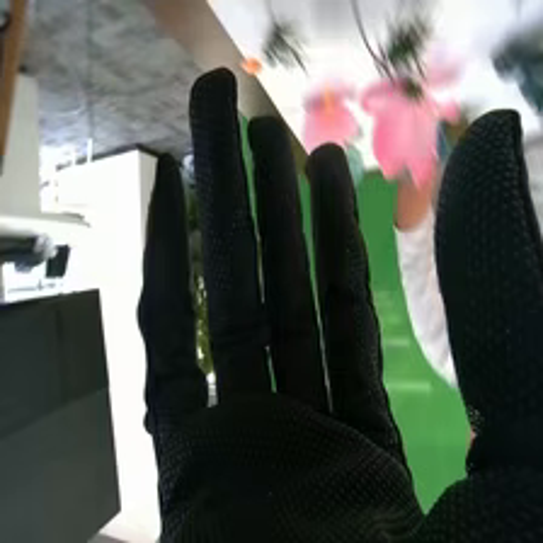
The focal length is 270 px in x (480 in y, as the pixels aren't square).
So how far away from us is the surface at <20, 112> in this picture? 146.2 cm.
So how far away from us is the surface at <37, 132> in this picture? 153.1 cm.
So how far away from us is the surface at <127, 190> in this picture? 223.3 cm.
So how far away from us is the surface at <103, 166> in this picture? 225.9 cm.
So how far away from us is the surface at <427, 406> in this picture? 127.7 cm.
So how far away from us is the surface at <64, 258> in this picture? 228.0 cm.
